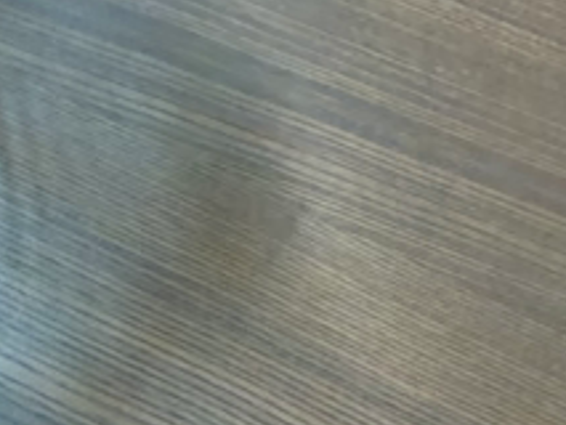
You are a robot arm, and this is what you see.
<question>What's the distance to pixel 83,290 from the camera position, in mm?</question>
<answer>~281 millimeters.</answer>
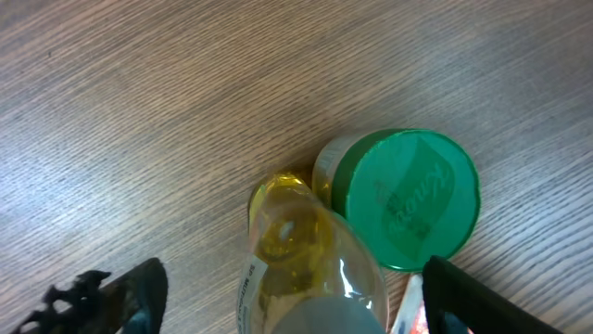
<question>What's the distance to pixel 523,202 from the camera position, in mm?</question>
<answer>~236 millimeters.</answer>
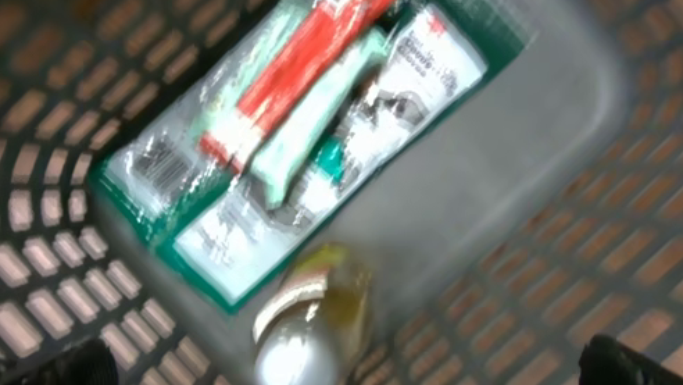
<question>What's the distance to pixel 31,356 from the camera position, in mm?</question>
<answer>~209 millimeters.</answer>
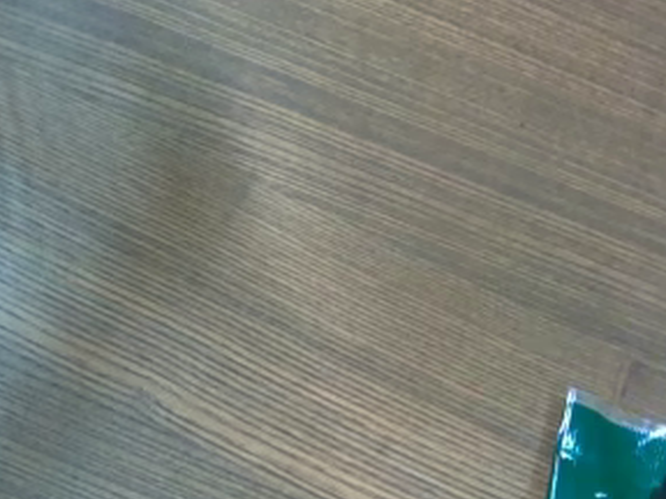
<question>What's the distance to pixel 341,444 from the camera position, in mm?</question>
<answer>~271 millimeters.</answer>
